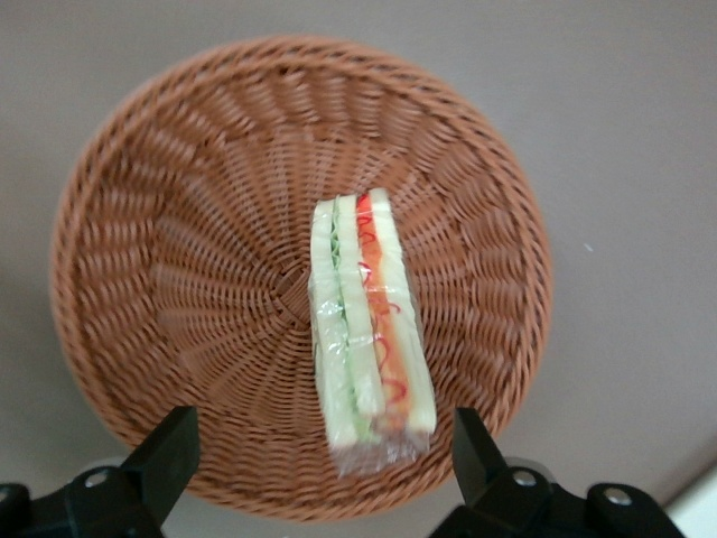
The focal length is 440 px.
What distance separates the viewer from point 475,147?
9.06 inches

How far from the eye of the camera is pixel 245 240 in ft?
0.94

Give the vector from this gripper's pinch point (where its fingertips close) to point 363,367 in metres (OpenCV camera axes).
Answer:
(0.013, -0.011, 0.034)

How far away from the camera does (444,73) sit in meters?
0.27

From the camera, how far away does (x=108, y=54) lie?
27.5 centimetres

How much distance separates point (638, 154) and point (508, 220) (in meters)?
0.11

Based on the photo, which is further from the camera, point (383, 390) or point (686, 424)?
point (686, 424)

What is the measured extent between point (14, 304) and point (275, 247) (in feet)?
0.66

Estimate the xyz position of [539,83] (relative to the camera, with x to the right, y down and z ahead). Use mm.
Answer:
(111, -120, 270)

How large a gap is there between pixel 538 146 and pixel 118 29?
0.906 ft

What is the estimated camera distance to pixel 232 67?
0.23 metres

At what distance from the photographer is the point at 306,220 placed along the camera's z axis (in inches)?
11.11

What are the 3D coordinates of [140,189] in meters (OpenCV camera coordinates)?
(-0.136, -0.052, 0.266)

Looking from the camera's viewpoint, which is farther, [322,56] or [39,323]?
[39,323]

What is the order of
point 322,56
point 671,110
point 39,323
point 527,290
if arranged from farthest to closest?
point 39,323
point 671,110
point 527,290
point 322,56

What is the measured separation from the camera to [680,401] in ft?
1.03

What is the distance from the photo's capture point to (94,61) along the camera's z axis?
27.6cm

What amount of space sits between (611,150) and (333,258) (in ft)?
0.64

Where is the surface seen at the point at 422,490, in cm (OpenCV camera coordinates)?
(3.9, 13.7, 27.5)

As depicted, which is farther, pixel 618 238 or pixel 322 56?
pixel 618 238

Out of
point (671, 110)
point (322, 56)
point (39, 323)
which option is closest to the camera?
point (322, 56)

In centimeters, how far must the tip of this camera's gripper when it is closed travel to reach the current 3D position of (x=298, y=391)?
14.7

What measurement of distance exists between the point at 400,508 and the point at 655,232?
27.5cm

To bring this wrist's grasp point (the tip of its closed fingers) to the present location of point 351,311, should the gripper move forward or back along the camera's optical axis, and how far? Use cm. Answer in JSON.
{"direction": "forward", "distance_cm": 4.7}

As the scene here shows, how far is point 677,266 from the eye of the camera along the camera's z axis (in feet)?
0.96

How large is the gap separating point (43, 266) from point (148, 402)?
12.6 cm

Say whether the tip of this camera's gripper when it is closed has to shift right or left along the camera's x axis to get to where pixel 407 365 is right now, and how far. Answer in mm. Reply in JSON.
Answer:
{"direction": "right", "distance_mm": 33}
